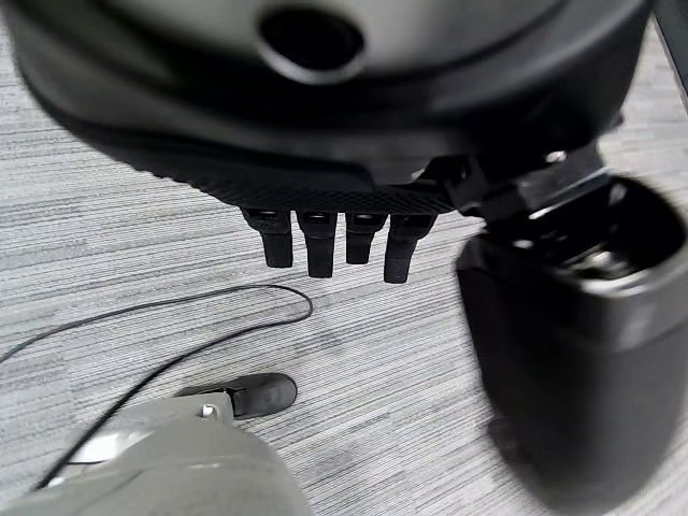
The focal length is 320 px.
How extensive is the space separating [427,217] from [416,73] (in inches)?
3.19

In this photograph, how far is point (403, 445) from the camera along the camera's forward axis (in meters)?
0.642

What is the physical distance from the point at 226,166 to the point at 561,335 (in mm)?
82

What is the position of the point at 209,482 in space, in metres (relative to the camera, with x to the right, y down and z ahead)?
(-0.089, 0.124, 0.192)

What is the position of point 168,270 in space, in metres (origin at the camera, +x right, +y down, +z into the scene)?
(-0.328, 0.000, 0.559)

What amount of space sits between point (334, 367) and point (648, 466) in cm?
53.8

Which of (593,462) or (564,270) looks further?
(593,462)

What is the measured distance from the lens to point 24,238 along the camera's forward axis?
512mm

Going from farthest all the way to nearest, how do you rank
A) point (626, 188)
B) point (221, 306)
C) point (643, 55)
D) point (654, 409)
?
1. point (643, 55)
2. point (221, 306)
3. point (654, 409)
4. point (626, 188)

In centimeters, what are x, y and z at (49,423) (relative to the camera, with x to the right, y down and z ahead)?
(-47.6, 23.4, 49.5)

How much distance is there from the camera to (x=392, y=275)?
0.181 meters

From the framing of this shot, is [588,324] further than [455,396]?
No

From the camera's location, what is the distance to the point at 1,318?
1.613 feet

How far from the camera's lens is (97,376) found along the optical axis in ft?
1.702

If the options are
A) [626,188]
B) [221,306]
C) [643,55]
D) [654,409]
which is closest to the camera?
[626,188]

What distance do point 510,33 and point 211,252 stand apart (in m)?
0.604

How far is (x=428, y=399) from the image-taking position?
2.193 feet

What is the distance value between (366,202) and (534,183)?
0.040 metres

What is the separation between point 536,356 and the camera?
0.082 m

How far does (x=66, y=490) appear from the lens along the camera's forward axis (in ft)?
0.587

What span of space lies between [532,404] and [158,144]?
12.5cm

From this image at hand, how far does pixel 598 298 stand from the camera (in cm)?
6.7

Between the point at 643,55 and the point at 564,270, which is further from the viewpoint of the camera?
the point at 643,55
